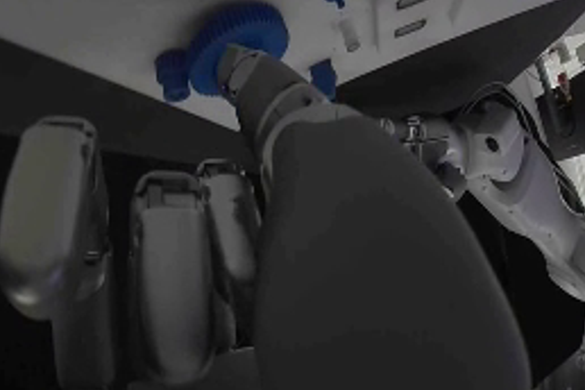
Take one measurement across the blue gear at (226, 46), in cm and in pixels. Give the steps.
Actual size ≈ 5.5 cm
Edge pixels: (188, 70), (280, 15)
Apparent size = √((280 − 188)² + (70 − 15)²) = 107 px
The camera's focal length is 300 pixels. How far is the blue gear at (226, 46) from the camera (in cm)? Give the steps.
Depth = focal length × actual size ÷ apparent size = 300 × 5.5 ÷ 107 = 15.4 cm
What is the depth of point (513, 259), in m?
1.071
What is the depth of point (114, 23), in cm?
12.9
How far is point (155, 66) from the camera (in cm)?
16.8
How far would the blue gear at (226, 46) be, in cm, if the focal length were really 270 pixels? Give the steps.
Depth = focal length × actual size ÷ apparent size = 270 × 5.5 ÷ 107 = 13.9 cm
